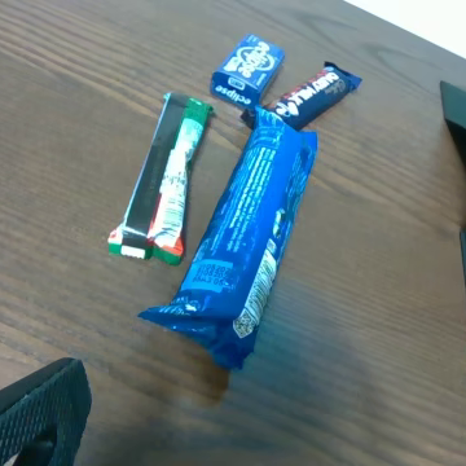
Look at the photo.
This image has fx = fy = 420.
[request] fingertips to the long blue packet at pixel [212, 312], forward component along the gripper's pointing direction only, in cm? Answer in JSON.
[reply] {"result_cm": 8.1}
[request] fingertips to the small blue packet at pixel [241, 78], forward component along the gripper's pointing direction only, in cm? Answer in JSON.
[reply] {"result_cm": 27.3}
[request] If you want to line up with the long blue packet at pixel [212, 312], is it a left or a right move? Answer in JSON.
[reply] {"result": "left"}
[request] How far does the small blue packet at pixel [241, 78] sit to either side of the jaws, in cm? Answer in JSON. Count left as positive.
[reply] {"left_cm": 2.8}
